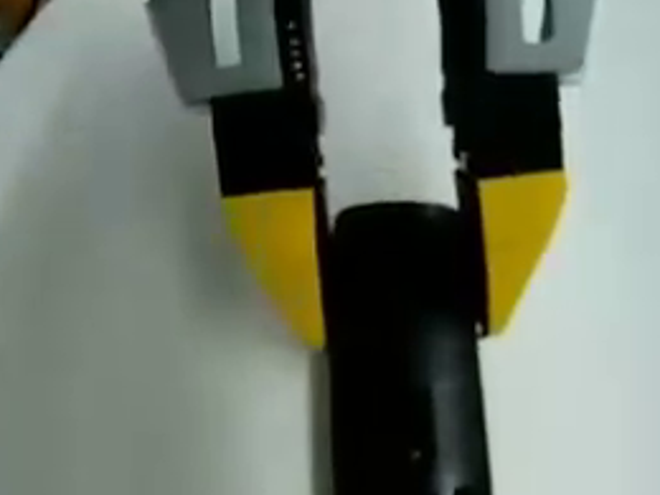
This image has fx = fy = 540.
The distance between the lens and pixel <620, 442> is 13.3 cm.
From where the picture was taken, pixel <478, 387> is about 12.3 cm away.
Between pixel <46, 44> and pixel <567, 359>, the nearer to the camera turns out to be pixel <567, 359>.
Between pixel <112, 300> and pixel <623, 389>, the one closer to the camera is pixel <623, 389>.
Pixel <138, 364> sits 15.3 cm from the camera.
Going straight from pixel <567, 359> to pixel <46, 44> covers 31.4 cm.
